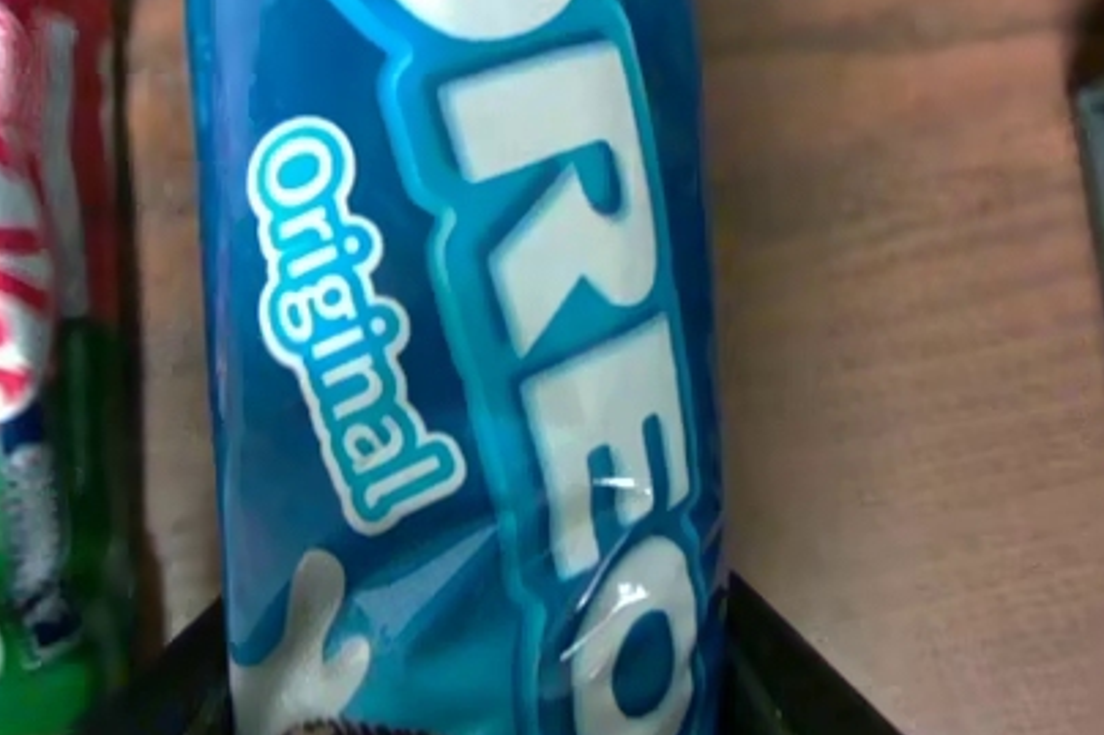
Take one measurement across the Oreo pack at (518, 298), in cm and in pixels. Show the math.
Actual size ≈ 4.0 cm
Endpoints: (208, 316), (710, 288)
Size in the image = √((710 - 208)² + (316 - 288)²) = 503 px
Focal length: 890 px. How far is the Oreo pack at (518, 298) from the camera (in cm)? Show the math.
Distance from the camera = focal length · actual size / size in the image = 890 · 4.0 / 503 = 7.1 cm
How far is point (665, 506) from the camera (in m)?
0.069
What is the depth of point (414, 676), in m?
0.065
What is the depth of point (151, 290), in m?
0.110
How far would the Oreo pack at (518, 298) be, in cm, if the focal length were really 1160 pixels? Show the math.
Distance from the camera = focal length · actual size / size in the image = 1160 · 4.0 / 503 = 9.2 cm
